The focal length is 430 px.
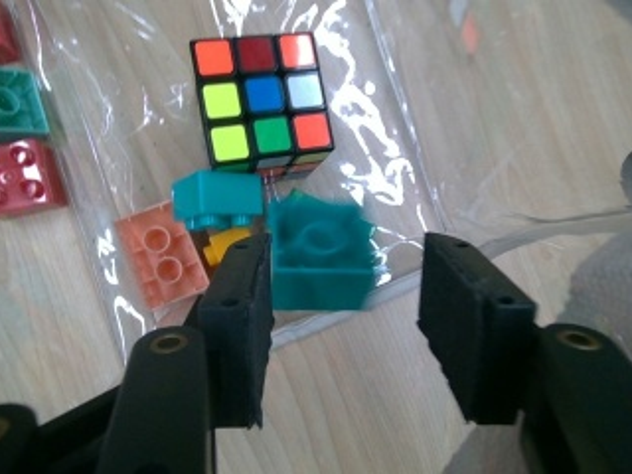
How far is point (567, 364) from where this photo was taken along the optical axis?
0.061 m

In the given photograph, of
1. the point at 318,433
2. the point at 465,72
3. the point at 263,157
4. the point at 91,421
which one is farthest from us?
the point at 465,72

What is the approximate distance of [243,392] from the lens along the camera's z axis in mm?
72

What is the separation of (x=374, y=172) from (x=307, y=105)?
79 mm

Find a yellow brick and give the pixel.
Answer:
(226, 245)

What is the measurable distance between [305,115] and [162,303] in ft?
0.360

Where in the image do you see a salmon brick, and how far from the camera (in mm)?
[160, 255], 208 mm

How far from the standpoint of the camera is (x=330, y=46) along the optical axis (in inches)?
10.06

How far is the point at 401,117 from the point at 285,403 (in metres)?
0.180

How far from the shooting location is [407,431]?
0.819ft

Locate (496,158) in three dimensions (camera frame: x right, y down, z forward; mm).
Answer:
(115, -50, 274)

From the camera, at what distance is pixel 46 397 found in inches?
8.34

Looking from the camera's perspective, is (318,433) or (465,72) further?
(465,72)

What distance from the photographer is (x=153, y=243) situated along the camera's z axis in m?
0.208

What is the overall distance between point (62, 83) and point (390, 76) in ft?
0.602

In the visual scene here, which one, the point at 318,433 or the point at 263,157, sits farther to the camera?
the point at 318,433

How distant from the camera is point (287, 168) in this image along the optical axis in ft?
0.694

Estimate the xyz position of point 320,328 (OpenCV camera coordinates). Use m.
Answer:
(0.003, 0.052, 0.242)

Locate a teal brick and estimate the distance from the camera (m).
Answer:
(214, 198), 0.188 m

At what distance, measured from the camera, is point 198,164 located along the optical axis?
235 millimetres
